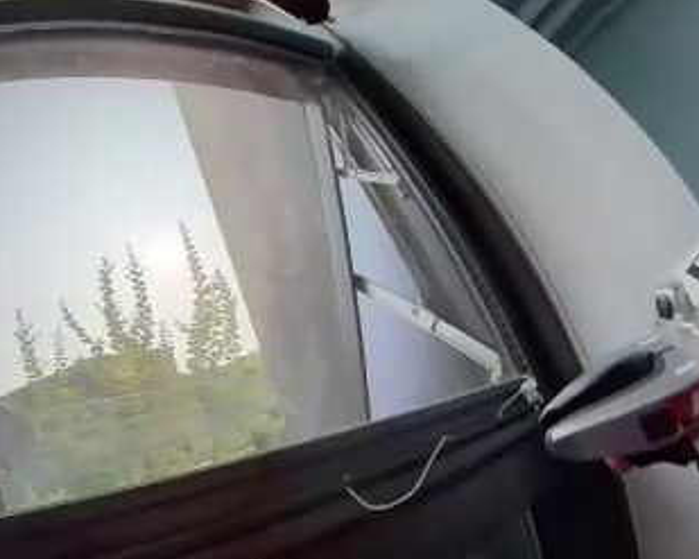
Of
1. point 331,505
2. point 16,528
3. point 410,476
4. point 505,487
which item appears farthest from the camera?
point 505,487

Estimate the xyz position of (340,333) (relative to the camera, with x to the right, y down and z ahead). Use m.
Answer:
(-0.016, 0.104, 0.673)

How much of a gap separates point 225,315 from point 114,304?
7.06 inches

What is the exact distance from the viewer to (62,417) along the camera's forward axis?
34.9cm

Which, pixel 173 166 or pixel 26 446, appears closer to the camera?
pixel 26 446

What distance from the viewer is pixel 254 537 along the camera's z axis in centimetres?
14.2

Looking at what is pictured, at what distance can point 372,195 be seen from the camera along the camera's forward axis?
26.90 inches

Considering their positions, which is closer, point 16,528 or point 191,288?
point 16,528

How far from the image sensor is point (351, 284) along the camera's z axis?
67.3 cm

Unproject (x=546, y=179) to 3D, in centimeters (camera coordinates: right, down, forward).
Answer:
(27.6, -15.1, 48.8)

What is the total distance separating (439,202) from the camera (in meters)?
0.533

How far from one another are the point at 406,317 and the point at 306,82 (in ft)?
1.746

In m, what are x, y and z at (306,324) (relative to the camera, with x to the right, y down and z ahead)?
(-0.080, 0.083, 0.646)

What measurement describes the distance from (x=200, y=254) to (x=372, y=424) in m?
0.440

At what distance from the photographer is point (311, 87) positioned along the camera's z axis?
0.744m

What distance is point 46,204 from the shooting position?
1.348 ft

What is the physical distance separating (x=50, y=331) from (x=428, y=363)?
2.015 ft

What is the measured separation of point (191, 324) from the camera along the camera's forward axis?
1.670ft

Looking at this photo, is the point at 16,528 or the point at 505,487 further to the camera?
the point at 505,487

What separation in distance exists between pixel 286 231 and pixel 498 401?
481 millimetres

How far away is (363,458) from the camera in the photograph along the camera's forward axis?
207mm

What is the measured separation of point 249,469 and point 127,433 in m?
0.376

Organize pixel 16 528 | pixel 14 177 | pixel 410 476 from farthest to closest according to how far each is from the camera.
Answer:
pixel 14 177 → pixel 410 476 → pixel 16 528
